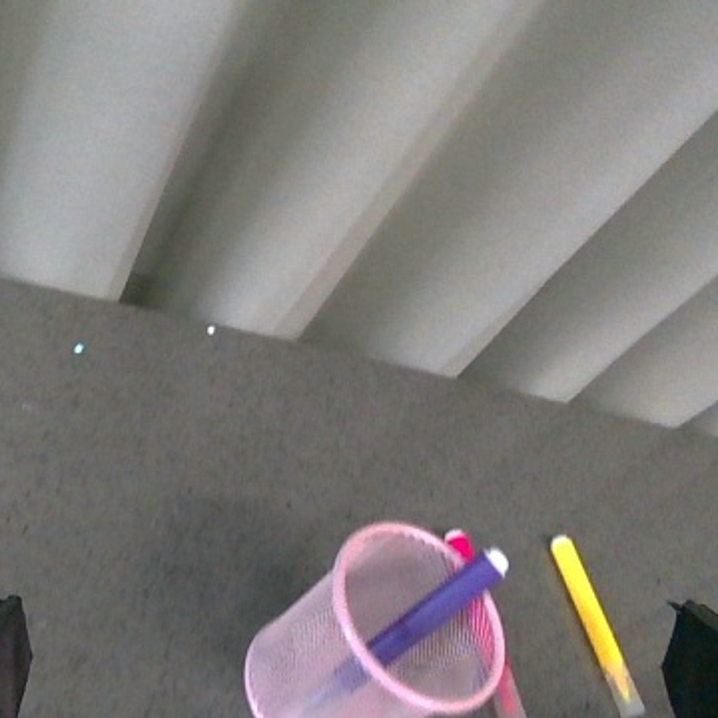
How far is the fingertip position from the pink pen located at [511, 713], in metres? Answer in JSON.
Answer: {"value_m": 0.412}
